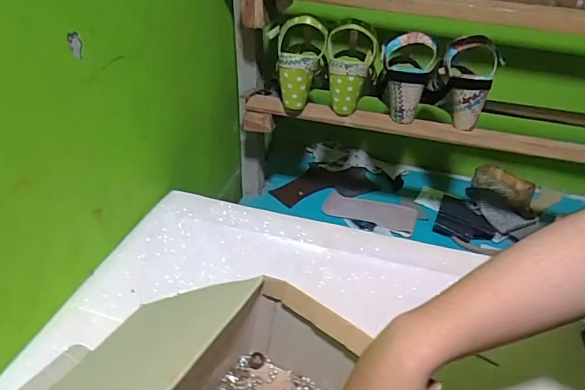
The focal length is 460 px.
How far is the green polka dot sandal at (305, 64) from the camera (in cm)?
74.4
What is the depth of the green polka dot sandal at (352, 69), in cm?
73.8
